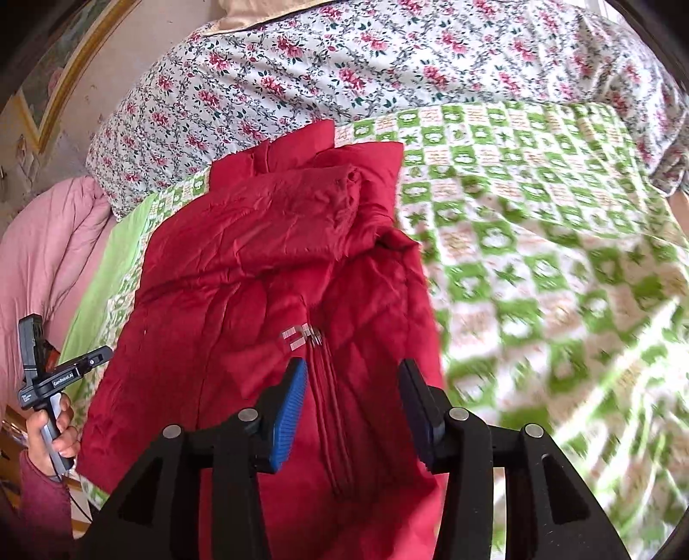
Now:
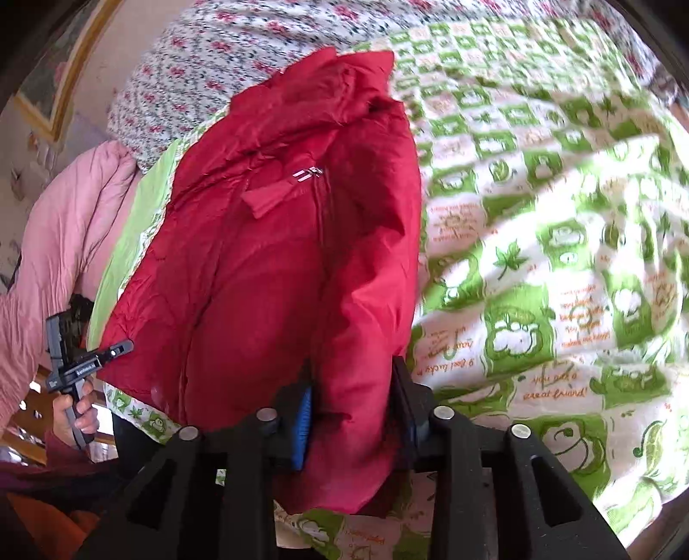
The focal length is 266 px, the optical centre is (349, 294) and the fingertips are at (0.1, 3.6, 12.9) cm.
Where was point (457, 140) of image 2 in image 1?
[478, 312]
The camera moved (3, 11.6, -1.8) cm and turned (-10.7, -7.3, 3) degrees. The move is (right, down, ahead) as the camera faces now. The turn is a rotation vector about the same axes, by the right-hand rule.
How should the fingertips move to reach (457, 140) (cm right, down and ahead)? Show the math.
Same point in image 1: (478, 312)
Lens distortion: too large to triangulate
Estimated depth ≈ 20.1 cm
Right of the camera ≈ 10.1 cm
Down from the camera ≈ -14.4 cm
From the fingertips = (right, down, depth) - fingertips = (10.1, -14.4, 20.1) - (0.1, 3.6, 12.9) = (10.0, -18.0, 7.2) cm
Between the fingers? no
